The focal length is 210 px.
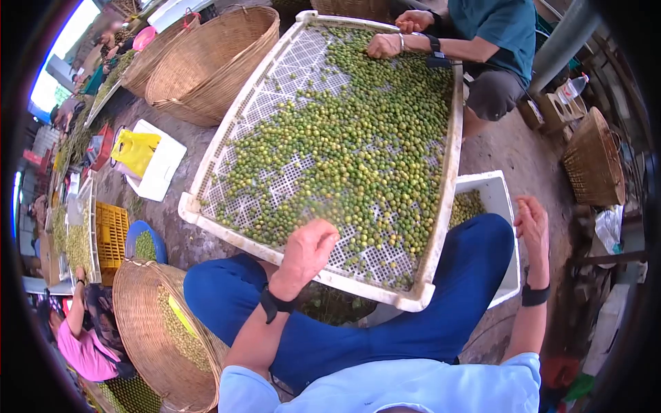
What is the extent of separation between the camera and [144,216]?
74.2 cm

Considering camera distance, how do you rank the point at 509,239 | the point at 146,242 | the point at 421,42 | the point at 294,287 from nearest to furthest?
the point at 294,287
the point at 509,239
the point at 421,42
the point at 146,242

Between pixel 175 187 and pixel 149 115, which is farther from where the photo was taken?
pixel 149 115

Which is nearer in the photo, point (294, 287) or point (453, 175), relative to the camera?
point (294, 287)

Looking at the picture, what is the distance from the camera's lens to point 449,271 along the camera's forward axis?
34.4 centimetres

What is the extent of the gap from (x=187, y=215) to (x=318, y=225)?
0.323 metres

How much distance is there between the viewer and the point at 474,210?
66.4 centimetres

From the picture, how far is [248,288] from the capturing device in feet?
1.223

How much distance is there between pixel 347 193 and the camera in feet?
1.447

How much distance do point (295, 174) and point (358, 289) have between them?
0.901ft

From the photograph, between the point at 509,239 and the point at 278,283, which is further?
the point at 509,239

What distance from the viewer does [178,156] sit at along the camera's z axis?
0.766 metres

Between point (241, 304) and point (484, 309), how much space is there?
0.470m

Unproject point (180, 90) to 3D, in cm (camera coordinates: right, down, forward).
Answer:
(-73.0, -52.6, 68.4)

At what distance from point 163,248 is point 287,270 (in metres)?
0.810

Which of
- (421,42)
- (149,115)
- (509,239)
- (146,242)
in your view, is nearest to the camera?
(509,239)

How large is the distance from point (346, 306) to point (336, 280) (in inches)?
13.51

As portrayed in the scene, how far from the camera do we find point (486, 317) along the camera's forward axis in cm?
61.1

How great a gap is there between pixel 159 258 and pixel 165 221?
200mm

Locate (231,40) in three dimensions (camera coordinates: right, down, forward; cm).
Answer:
(-50.3, -78.3, 69.6)

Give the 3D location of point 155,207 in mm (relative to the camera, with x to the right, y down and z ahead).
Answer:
(-891, 19, 762)

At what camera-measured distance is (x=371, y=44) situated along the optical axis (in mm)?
463

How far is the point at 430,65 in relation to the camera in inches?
17.71
